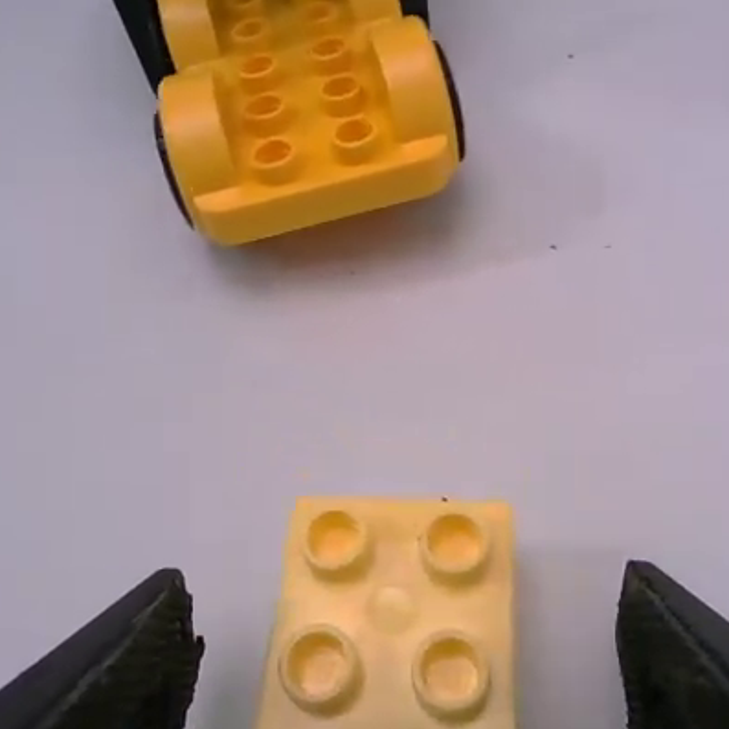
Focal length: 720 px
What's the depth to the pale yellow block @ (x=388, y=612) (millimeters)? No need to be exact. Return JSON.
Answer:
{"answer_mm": 92}
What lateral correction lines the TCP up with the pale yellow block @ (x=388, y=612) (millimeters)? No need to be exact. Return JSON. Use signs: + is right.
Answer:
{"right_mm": -2}
